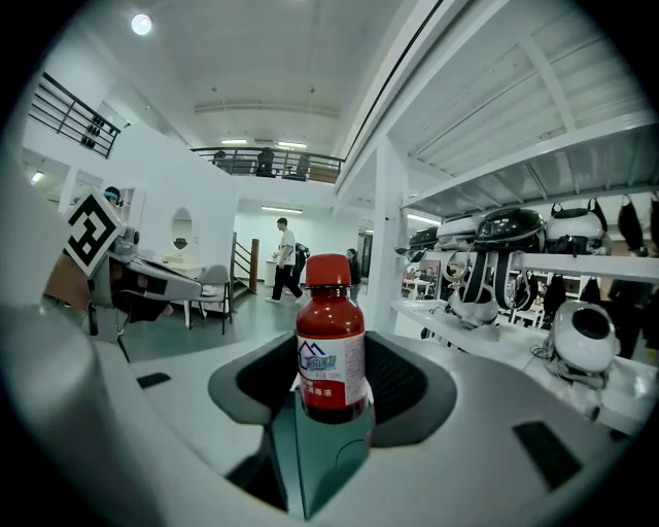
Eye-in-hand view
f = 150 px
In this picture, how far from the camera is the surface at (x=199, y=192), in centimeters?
approx. 182.5 centimeters

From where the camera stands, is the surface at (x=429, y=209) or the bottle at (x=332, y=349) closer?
the bottle at (x=332, y=349)

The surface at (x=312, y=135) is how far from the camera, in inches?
approx. 215.5 inches

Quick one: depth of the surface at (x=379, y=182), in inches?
approx. 56.0 inches

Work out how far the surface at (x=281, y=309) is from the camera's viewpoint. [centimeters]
approx. 280.0 centimeters

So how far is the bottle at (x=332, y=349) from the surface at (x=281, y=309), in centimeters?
approx. 303.4 centimeters

